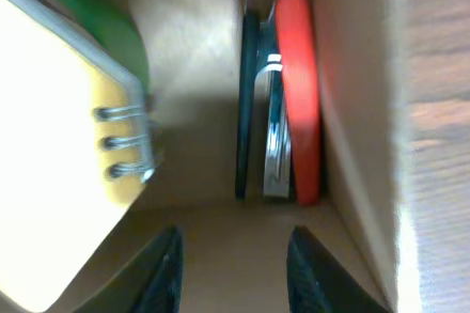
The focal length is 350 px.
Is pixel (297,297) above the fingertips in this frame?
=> No.
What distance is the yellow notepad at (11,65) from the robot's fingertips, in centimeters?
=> 7.4 centimeters.
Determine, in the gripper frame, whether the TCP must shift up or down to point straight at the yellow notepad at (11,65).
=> Up.
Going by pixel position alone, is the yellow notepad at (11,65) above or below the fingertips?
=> Above.
